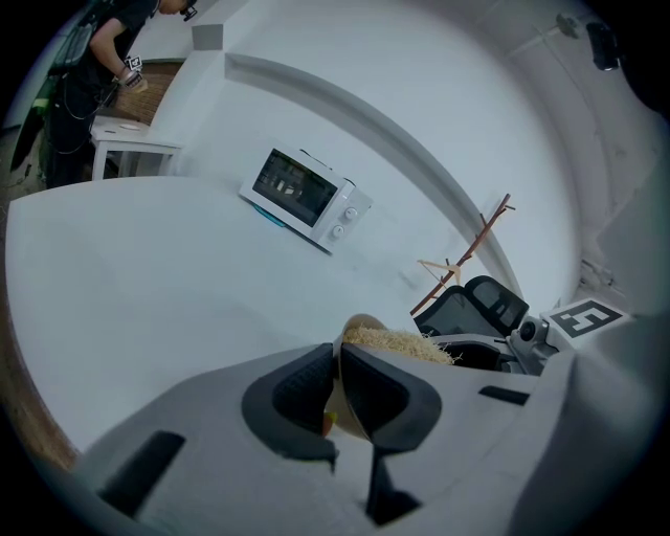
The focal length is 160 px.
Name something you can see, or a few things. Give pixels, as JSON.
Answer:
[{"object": "small brown bowl", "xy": [342, 414]}]

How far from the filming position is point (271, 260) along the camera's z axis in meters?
0.339

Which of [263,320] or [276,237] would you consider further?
[276,237]

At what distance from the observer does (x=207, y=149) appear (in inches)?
30.63

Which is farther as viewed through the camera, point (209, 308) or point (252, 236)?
point (252, 236)

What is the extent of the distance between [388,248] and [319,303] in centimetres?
86.8

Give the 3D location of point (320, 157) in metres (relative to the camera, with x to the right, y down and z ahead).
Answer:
(-0.085, -0.665, 0.845)

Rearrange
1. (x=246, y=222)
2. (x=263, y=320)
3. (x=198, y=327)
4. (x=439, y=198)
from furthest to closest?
1. (x=439, y=198)
2. (x=246, y=222)
3. (x=263, y=320)
4. (x=198, y=327)

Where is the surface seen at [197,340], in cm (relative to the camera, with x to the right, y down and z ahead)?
(-14.5, 7.8, 12.7)

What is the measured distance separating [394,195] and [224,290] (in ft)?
3.366

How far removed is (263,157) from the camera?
1.467ft

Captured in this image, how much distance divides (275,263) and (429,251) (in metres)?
1.109

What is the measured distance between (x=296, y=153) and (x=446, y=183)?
94.5cm

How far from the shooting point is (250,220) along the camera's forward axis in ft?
1.404

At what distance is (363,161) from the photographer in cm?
85.0

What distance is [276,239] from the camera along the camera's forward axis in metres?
0.438

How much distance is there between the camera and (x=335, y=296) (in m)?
0.379

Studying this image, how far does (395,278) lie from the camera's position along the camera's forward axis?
1.154 meters
